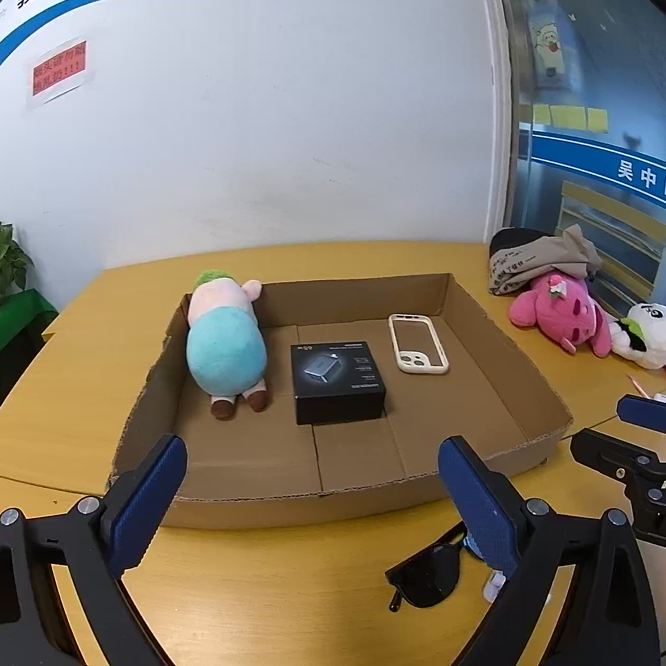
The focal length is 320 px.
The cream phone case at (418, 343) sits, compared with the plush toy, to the right in the photo.
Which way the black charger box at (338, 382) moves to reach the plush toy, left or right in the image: left.
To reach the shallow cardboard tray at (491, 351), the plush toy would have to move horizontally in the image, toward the right.
